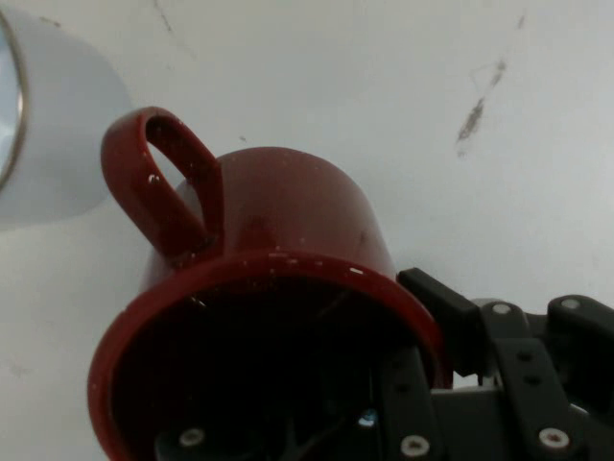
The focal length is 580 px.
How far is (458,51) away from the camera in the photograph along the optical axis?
11.47 inches

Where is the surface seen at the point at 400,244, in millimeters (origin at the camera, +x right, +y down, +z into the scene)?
(48, 8, 302)

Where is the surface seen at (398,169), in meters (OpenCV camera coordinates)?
(0.047, -0.031, 0.300)

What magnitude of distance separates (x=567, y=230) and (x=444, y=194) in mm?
62

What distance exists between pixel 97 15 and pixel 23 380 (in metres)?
0.211

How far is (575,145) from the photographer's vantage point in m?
0.286

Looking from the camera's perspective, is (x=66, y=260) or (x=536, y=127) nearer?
(x=536, y=127)

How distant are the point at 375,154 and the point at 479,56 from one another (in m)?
0.069

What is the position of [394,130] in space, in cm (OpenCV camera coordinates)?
(4.5, -5.1, 29.8)

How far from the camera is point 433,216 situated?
299mm

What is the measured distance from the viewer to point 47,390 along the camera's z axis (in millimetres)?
337

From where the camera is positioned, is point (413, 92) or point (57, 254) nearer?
point (413, 92)

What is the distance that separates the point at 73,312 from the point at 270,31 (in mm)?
190

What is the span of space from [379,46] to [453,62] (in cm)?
3.8

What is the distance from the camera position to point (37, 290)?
1.095 ft

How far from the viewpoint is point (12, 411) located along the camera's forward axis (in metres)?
0.342

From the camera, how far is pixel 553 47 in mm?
285

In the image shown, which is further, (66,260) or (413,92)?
(66,260)

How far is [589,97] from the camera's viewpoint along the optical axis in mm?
284

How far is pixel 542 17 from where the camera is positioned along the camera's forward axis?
0.934 feet

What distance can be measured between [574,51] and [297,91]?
0.136 m
